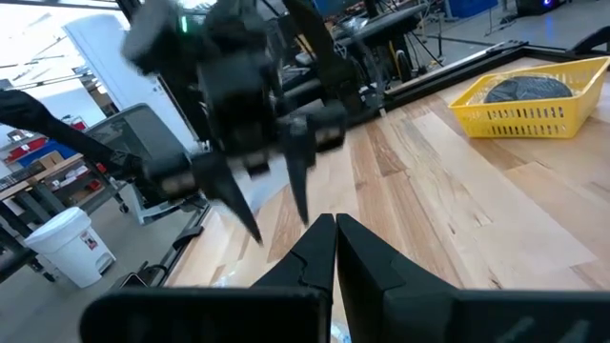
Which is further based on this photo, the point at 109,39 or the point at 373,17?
the point at 109,39

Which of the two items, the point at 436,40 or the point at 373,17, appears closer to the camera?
the point at 373,17

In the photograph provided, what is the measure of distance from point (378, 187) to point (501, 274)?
21.5 centimetres

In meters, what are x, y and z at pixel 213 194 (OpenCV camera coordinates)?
(-0.080, 0.019, 0.267)

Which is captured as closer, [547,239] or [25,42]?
[547,239]

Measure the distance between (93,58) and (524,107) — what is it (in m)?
4.129

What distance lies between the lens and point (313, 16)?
579mm

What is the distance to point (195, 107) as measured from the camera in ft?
2.407

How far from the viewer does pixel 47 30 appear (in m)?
3.517

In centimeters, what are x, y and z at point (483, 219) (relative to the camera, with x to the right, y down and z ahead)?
(18.0, 4.7, 31.1)

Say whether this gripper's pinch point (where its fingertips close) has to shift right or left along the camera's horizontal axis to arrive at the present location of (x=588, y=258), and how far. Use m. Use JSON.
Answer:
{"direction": "right", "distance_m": 0.205}

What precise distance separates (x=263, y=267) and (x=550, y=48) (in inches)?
26.02

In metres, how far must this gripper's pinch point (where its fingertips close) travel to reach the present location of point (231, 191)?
0.157

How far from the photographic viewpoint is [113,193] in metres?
3.711

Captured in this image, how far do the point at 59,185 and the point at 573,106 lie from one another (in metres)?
4.004

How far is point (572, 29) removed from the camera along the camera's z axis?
2756 mm

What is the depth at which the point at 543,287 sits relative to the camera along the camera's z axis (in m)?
0.229

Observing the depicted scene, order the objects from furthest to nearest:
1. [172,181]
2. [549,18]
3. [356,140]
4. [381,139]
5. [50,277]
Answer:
[549,18]
[50,277]
[356,140]
[381,139]
[172,181]

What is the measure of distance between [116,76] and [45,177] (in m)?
1.310

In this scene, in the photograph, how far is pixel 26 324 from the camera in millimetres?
2348

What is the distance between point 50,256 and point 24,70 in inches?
98.07

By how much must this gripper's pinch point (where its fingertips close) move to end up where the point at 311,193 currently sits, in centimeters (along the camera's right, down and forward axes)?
(-0.1, 1.6, 41.2)

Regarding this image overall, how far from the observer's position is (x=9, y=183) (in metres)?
2.715

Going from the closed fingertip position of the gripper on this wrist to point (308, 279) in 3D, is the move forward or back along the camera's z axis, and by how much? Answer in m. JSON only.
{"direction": "back", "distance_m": 0.048}

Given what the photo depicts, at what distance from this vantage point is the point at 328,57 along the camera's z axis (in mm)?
644

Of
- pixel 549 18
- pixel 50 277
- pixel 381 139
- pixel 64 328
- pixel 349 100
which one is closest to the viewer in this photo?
pixel 381 139

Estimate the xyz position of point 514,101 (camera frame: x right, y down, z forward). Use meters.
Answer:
(0.253, -0.087, 0.371)
